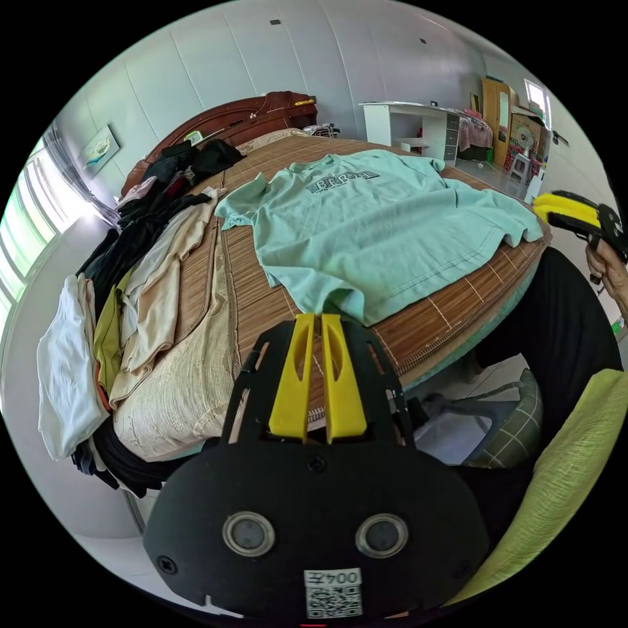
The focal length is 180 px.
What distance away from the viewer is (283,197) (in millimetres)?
381

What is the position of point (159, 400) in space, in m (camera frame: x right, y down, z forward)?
(-0.185, 0.095, 0.157)

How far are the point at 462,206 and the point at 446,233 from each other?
13.1 cm

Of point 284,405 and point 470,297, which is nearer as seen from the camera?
point 284,405

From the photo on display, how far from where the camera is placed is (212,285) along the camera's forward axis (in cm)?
28.2

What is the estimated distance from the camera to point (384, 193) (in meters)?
0.32

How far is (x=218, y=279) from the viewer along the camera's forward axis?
11.23 inches

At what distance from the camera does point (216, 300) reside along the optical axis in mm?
256

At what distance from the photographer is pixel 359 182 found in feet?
1.20

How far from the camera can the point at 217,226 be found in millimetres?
410

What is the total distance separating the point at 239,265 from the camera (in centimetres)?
29.3

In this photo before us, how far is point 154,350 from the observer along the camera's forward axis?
0.663 ft

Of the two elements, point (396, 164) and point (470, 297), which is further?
point (396, 164)

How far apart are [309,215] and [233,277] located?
0.18 m

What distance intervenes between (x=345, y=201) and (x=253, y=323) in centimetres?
30.7

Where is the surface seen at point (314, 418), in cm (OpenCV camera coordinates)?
(-0.2, 8.0, 13.8)

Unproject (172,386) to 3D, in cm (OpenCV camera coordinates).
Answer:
(-16.3, 7.5, 16.3)

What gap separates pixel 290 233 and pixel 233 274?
0.398ft

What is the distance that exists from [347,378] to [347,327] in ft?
0.12

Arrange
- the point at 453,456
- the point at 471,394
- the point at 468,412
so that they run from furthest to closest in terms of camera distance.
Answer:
the point at 471,394, the point at 453,456, the point at 468,412

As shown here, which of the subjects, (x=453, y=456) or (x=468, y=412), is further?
(x=453, y=456)

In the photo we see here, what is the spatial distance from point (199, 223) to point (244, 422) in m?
0.58

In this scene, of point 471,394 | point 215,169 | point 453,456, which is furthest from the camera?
point 215,169
